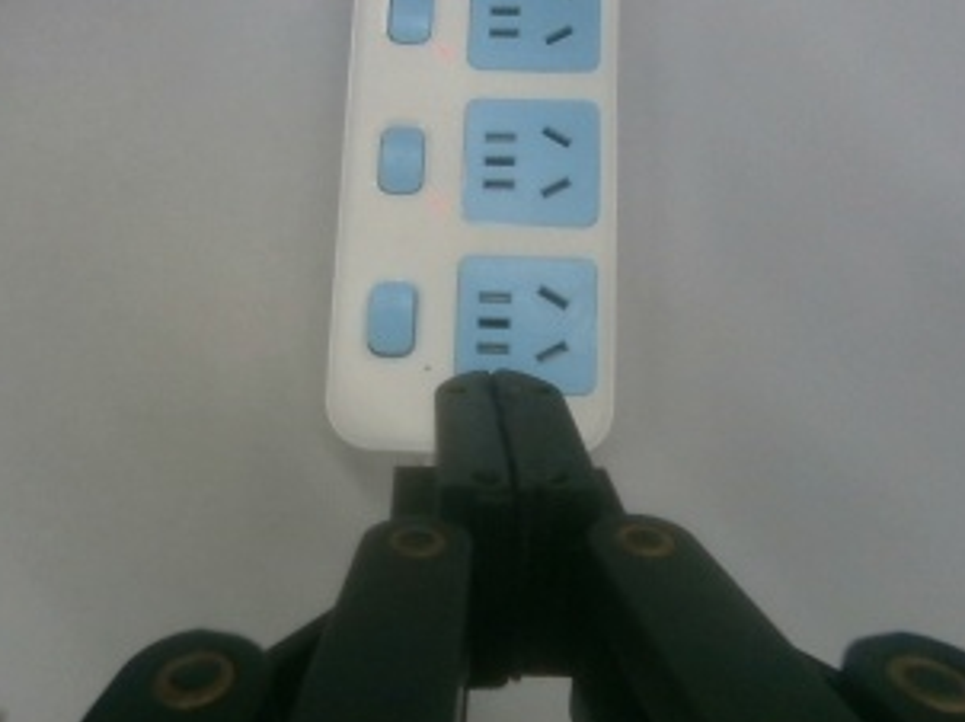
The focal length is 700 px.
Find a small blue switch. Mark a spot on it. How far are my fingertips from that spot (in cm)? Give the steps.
Where the fingertips would meet: at (485, 420), depth: about 11.2 cm
Small blue switch: at (391, 308), depth: about 17.3 cm
Forward = object depth - fingertip depth = 17.3 - 11.2 = 6.1 cm
Right of the fingertips: about -1.8 cm
Down from the fingertips: about -2.4 cm
Total distance = sqrt(forward^2 + right^2 + down^2) = sqrt(6.1^2 + (-1.8)^2 + (-2.4)^2) = 6.8 cm
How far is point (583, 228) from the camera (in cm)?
17.4
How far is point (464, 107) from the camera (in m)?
0.181
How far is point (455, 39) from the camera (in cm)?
18.3
